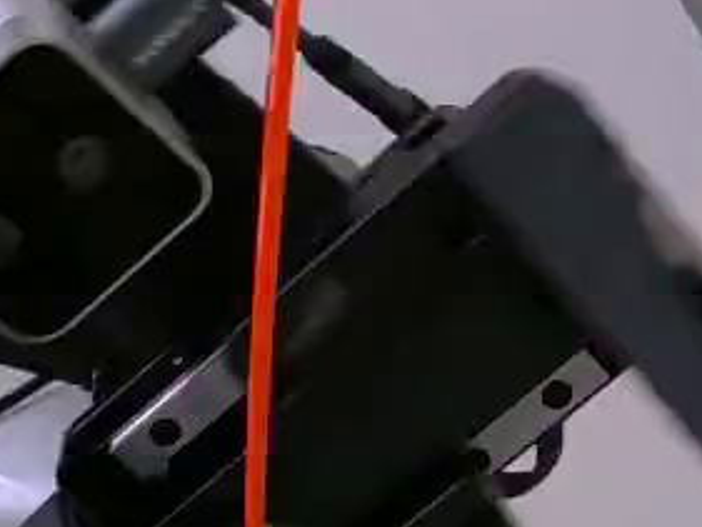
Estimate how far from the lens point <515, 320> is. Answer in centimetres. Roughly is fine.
18 centimetres
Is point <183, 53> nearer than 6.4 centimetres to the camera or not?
no
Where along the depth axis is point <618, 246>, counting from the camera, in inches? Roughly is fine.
5 inches
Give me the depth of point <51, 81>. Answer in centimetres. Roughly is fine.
14 centimetres
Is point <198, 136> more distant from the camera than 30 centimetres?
no
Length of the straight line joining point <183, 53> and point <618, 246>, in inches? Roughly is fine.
3 inches
